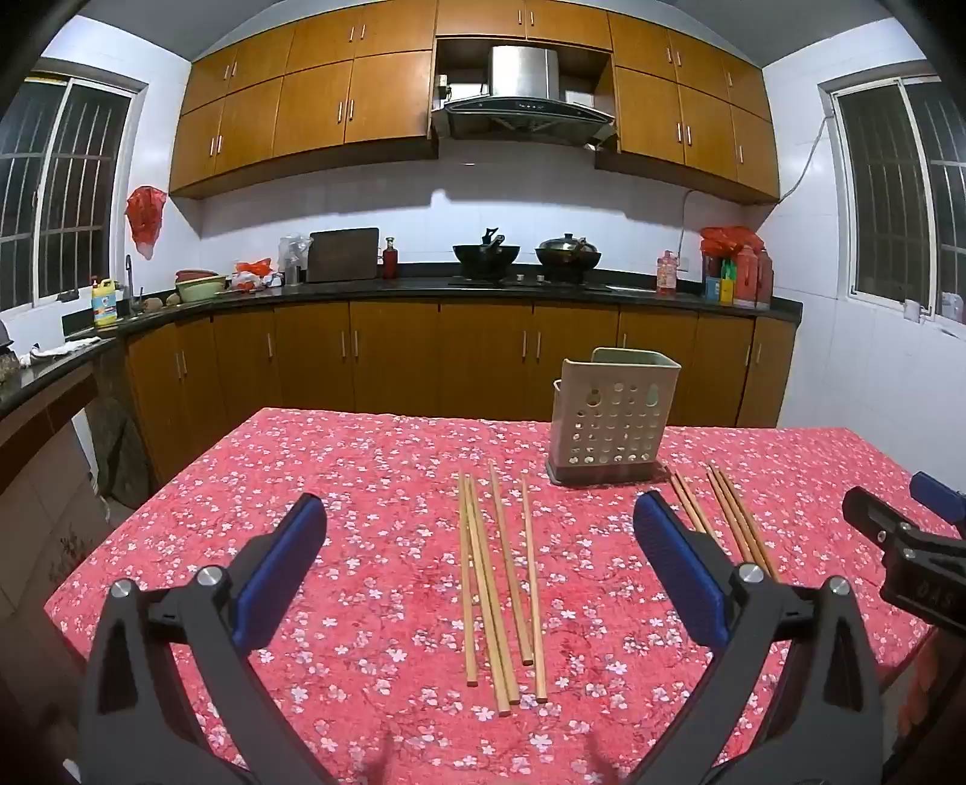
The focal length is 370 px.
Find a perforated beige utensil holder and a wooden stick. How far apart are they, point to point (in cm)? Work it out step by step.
Perforated beige utensil holder: pixel (611, 401), depth ≈ 36.9 cm
Wooden stick: pixel (494, 483), depth ≈ 39.7 cm
Difference across the image ≈ 15.1 cm
Depth difference = 39.7 - 36.9 = 2.8 cm
Distance = √(difference across the image² + depth difference²) = √(15.1² + 2.8²) = 15.4 cm
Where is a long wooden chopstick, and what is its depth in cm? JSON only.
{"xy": [464, 519], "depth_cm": 34.2}
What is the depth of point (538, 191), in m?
1.822
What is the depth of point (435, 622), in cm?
22.6
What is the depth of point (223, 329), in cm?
145.9
